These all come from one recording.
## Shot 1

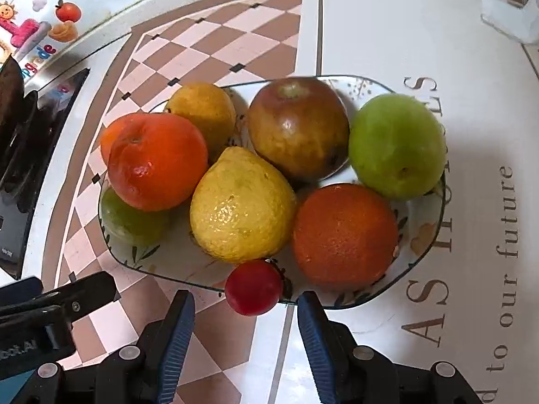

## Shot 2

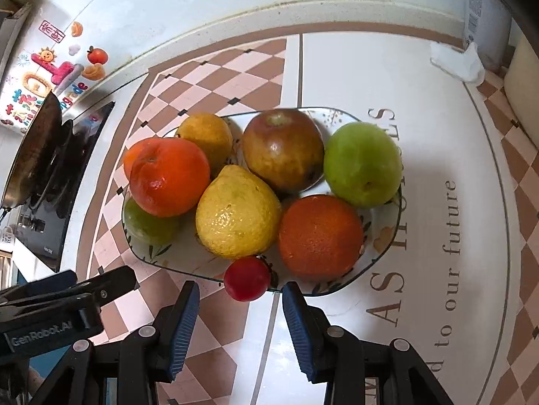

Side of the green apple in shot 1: right.
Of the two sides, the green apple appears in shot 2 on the right.
